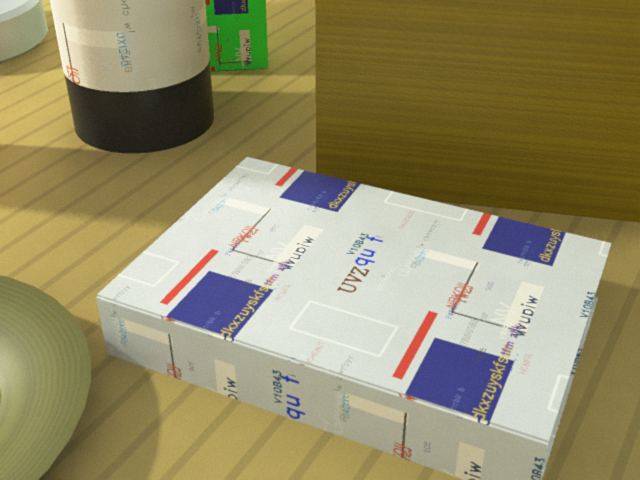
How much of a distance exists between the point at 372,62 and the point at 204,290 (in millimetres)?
152

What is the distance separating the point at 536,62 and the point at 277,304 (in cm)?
17.7

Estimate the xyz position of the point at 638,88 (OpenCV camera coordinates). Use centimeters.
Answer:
(15.1, -7.2, 39.9)

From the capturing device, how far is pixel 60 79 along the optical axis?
1.928ft

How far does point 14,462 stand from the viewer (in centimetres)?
29.5

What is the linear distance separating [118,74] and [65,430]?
0.23m

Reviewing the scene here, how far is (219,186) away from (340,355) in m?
0.13

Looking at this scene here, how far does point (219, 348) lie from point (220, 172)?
17.9 cm

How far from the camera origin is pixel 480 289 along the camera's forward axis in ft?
1.12

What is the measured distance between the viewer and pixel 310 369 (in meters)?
0.31

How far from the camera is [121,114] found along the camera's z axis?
486mm

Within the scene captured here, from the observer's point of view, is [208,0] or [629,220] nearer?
[629,220]

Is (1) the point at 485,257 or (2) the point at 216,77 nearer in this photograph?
(1) the point at 485,257

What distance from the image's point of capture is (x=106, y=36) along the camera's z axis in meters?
0.46

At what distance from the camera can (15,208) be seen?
1.482 ft

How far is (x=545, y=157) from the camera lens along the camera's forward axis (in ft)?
1.41

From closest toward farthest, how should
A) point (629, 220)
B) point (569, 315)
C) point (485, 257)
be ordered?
point (569, 315), point (485, 257), point (629, 220)

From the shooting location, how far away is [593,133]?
0.42 meters

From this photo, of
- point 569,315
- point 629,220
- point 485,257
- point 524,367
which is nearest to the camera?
point 524,367

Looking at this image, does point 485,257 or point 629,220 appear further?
point 629,220

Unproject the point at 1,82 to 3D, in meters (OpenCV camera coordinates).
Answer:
(-0.221, -0.109, 0.584)

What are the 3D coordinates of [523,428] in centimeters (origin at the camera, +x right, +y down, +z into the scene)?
(6.8, 6.3, 28.2)

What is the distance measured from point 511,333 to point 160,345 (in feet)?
0.46
